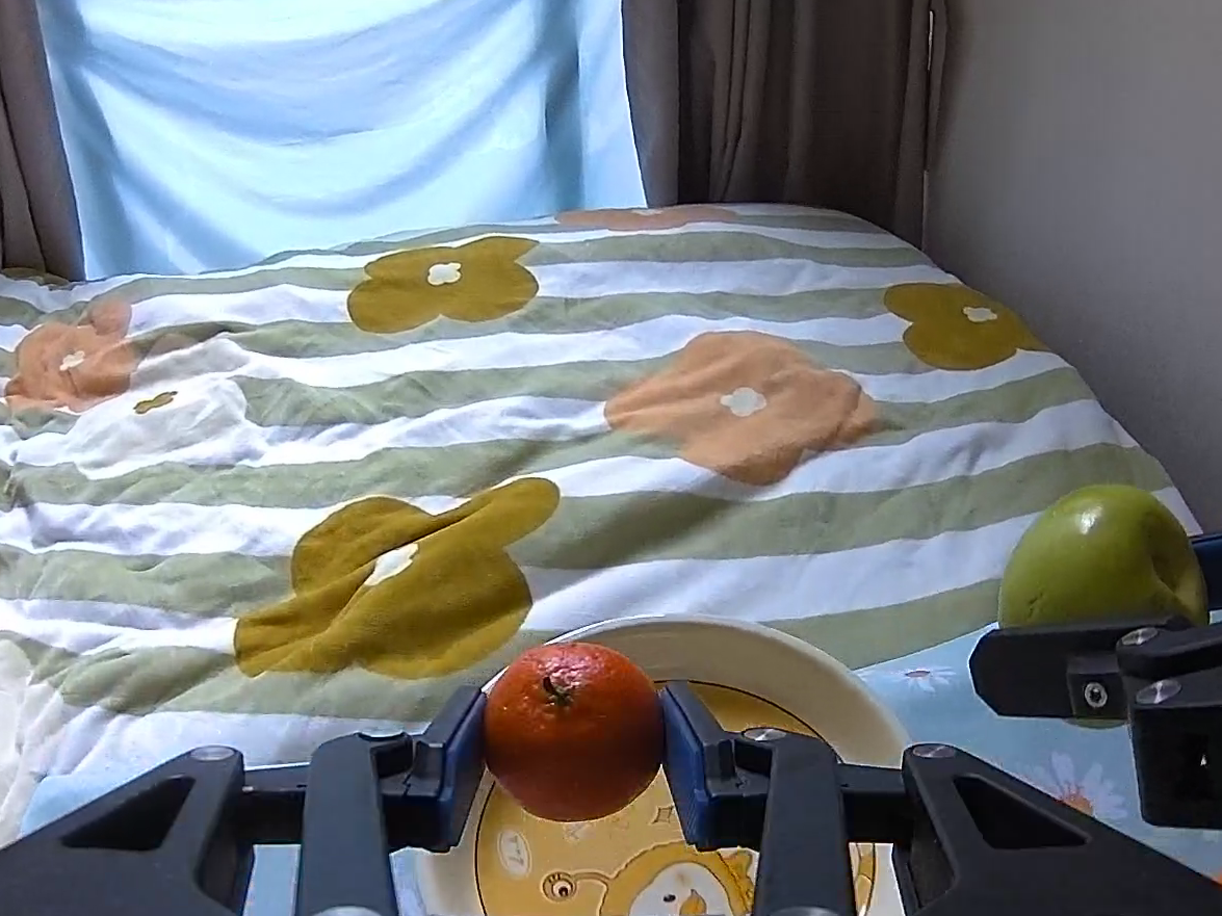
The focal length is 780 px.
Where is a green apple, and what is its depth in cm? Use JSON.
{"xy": [1110, 551], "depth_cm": 12.3}
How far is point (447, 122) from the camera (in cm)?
128.1
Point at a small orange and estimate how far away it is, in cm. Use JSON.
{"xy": [573, 720], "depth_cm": 12.6}
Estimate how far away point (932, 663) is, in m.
0.362
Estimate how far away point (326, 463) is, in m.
0.776
